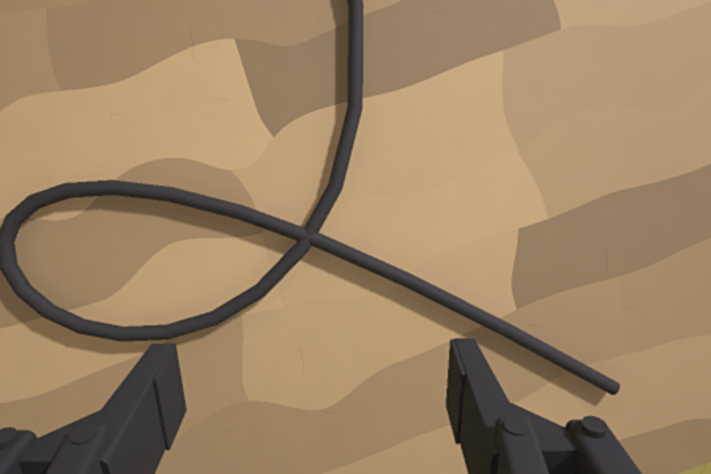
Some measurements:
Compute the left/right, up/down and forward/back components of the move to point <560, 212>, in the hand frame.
0.109 m right, then 0.004 m up, then 0.116 m forward
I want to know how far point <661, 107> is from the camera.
~0.243 m
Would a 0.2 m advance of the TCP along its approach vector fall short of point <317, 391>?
Nope
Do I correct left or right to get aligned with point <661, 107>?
Right
